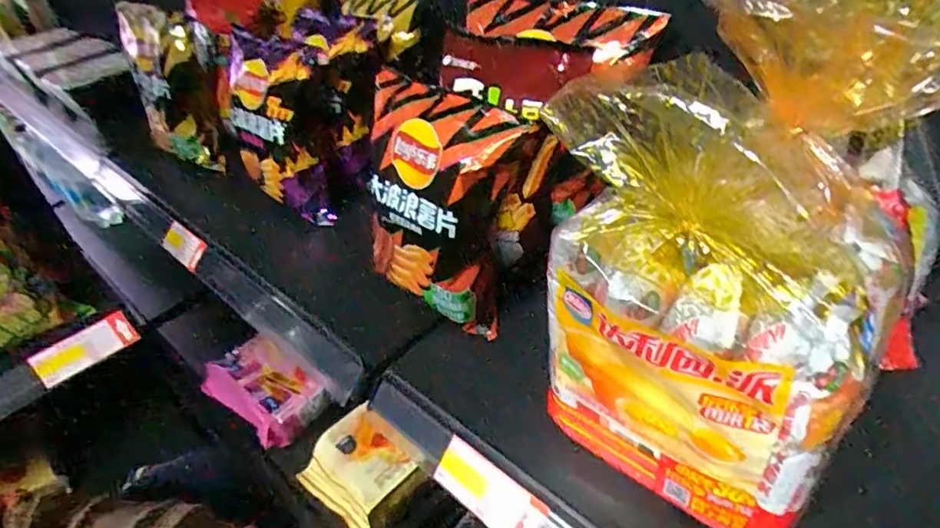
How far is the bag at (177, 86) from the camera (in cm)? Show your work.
Opposite edges: (117, 2), (225, 170)
Physical size ≈ 31.1 cm
Apparent size = √((225 − 117)² + (170 − 2)²) = 200 px
Focal length ≈ 540 px
Distance = focal length × physical size ÷ apparent size = 540 × 31.1 ÷ 200 = 84.0 cm
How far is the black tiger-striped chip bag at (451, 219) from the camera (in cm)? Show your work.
Opposite edges: (474, 99), (412, 295)
Physical size ≈ 18.6 cm
Apparent size = √((474 − 412)² + (295 − 99)²) = 206 px
Distance = focal length × physical size ÷ apparent size = 540 × 18.6 ÷ 206 = 48.8 cm
